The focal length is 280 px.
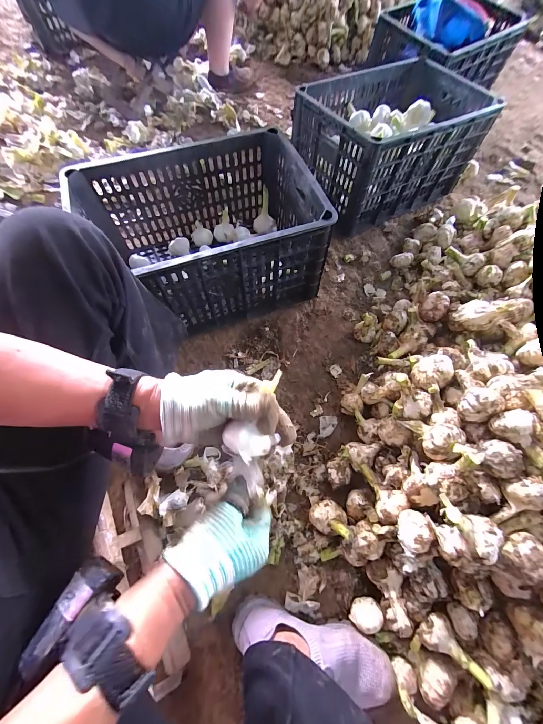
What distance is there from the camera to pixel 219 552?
8.88 inches

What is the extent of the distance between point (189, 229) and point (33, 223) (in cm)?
48.3

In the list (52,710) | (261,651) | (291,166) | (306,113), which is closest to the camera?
(52,710)

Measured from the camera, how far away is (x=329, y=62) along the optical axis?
1114 mm

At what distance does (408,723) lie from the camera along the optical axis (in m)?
0.428

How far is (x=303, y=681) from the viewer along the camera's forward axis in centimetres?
33.5

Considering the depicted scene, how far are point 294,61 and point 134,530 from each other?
1647 mm

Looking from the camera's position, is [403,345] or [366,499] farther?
[403,345]

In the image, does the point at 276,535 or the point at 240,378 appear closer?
the point at 240,378

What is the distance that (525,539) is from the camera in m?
0.355

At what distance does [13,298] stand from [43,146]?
2.747 ft

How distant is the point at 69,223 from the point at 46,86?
116.9cm

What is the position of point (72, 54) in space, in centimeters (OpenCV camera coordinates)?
(-71.3, -110.3, 99.1)

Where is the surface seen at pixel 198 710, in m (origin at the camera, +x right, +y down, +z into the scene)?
(-0.104, 0.498, 0.395)

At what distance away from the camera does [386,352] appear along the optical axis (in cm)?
60.4

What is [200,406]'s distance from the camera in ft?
0.780

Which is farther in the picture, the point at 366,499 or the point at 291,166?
the point at 291,166

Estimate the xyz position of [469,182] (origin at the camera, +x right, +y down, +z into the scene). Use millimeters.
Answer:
(642, -583, 898)

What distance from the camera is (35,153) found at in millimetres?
774

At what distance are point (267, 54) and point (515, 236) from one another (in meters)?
1.248

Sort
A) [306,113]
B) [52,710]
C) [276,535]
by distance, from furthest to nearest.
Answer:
[306,113]
[276,535]
[52,710]

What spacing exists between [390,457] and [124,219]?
75.0 cm

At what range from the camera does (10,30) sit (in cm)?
108.1
